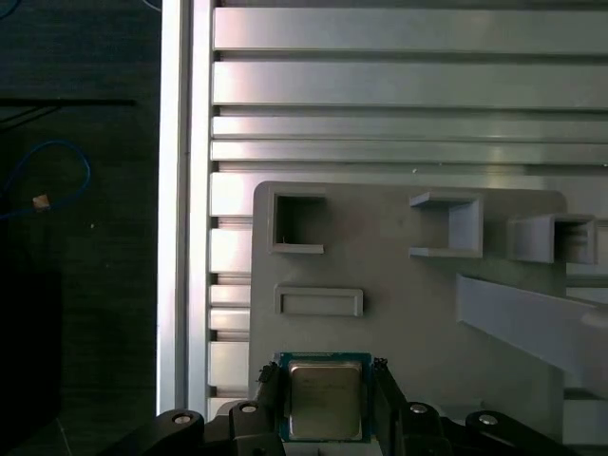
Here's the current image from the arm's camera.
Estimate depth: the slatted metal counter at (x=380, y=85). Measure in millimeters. 267
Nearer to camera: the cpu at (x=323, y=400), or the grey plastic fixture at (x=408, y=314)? cpu
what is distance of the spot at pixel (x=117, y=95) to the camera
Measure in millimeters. 1147
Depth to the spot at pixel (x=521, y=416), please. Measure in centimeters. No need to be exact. 26
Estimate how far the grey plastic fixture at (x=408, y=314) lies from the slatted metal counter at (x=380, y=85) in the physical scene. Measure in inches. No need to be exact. 6
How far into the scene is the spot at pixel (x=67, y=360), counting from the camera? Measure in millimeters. 1124
